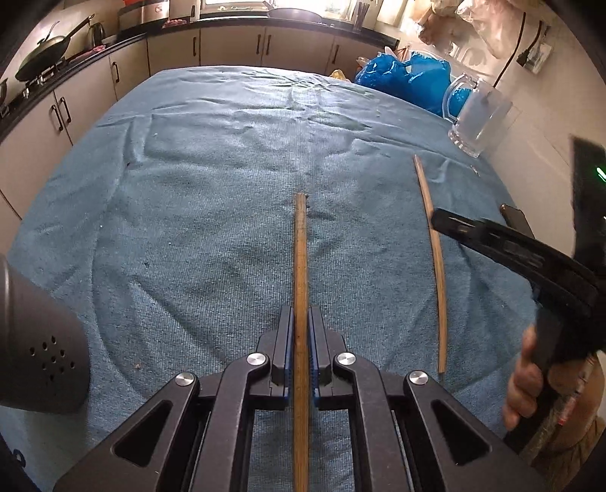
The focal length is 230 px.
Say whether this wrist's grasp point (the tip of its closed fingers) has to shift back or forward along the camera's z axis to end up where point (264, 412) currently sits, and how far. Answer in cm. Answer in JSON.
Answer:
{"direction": "back", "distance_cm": 3.1}

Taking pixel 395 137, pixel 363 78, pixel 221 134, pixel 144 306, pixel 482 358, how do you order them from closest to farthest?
pixel 144 306 < pixel 482 358 < pixel 221 134 < pixel 395 137 < pixel 363 78

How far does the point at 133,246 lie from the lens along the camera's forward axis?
0.419 feet

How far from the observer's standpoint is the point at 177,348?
106 millimetres

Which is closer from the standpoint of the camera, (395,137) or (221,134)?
(221,134)

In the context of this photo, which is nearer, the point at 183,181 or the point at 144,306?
the point at 144,306

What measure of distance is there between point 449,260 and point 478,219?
0.109 meters

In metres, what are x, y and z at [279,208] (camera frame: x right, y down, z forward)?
(-0.016, -0.032, 0.167)

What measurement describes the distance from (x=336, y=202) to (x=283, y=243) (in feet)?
0.195

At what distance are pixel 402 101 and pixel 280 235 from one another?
1.437ft

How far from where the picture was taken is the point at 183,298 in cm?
12.1

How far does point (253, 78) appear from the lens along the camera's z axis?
29.6cm

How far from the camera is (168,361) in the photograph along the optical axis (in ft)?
0.332

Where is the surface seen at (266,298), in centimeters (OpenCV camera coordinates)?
(-2.0, 2.6, 13.2)

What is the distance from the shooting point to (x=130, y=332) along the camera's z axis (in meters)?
0.102

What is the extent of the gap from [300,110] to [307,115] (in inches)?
0.59

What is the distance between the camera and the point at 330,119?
25.4 cm

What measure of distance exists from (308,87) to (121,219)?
1.087 feet

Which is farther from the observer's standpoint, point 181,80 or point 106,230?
point 181,80

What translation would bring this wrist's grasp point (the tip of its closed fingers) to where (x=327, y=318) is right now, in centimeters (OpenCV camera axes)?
(1.6, 0.4, 0.3)

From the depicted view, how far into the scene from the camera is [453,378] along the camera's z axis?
0.123m

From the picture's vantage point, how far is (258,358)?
7.9cm

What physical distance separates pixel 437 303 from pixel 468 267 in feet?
0.216

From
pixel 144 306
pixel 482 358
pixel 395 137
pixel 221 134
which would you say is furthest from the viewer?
pixel 395 137

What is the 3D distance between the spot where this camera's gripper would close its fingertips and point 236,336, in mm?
39

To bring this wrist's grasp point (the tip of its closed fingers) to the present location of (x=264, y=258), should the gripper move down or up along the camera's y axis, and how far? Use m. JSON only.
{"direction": "up", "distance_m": 0.031}

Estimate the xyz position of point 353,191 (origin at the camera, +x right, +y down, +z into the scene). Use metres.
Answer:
(0.045, -0.053, 0.191)
